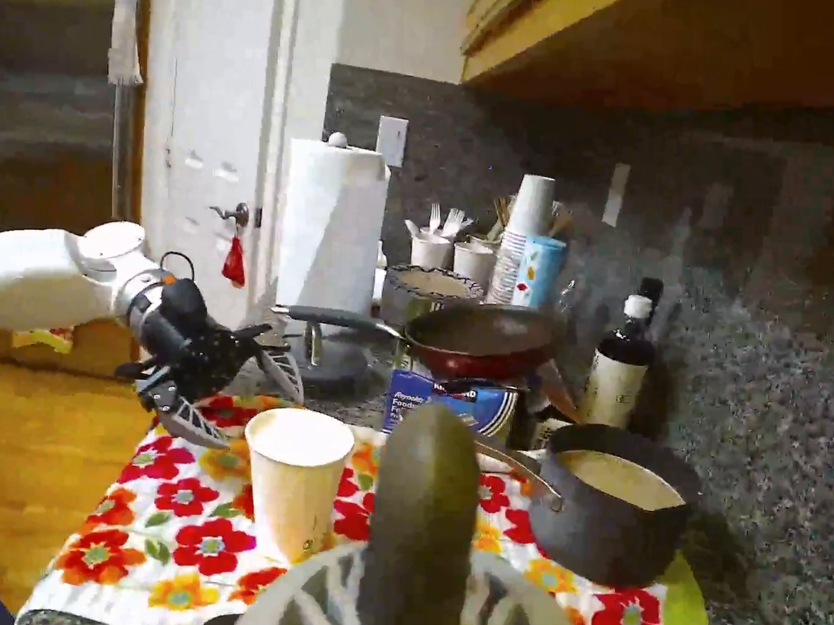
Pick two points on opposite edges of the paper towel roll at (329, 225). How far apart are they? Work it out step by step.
Actual size ~ 15.5 cm
Edge pixels: (282, 220), (380, 231)
Apparent size = sqrt((380 - 282)**2 + (231 - 220)**2) = 99 px
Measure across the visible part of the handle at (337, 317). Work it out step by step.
Actual size ~ 17.3 cm
Edge pixels: (273, 306), (397, 329)
Apparent size = sqrt((397 - 273)**2 + (329 - 306)**2) = 126 px
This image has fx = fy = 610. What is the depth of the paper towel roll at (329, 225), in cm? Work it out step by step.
Distance = focal length * actual size / apparent size = 610 * 15.5 / 99 = 95.5 cm
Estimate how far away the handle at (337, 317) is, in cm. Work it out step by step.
Distance = focal length * actual size / apparent size = 610 * 17.3 / 126 = 83.8 cm
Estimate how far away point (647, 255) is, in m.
0.93
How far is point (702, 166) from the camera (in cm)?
79.2
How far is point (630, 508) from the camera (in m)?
0.50
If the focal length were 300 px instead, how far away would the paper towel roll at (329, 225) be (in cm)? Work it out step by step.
Distance = focal length * actual size / apparent size = 300 * 15.5 / 99 = 47.0 cm
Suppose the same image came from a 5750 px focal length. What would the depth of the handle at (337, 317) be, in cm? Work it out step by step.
Distance = focal length * actual size / apparent size = 5750 * 17.3 / 126 = 789.5 cm
